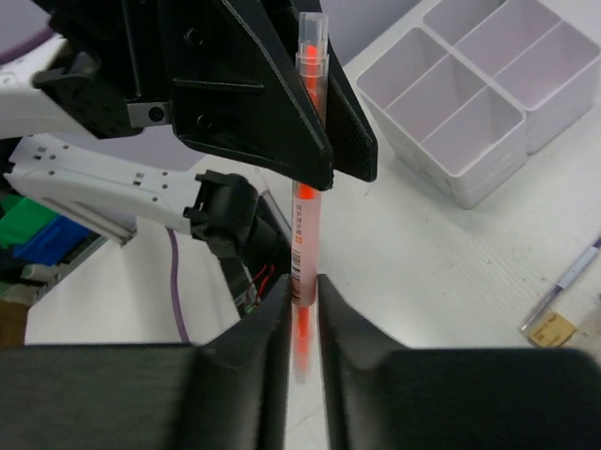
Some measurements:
How much lateral travel brings the tool tip in line with the grey pen? Use a full sentence.
The off-center distance of the grey pen from the gripper centerline is 247 millimeters to the right.
how much further does the gripper need to advance to be level with the grey pen
Use a full sentence.
Moving straight along its axis, the tool tip reaches the level of the grey pen after 105 millimeters.
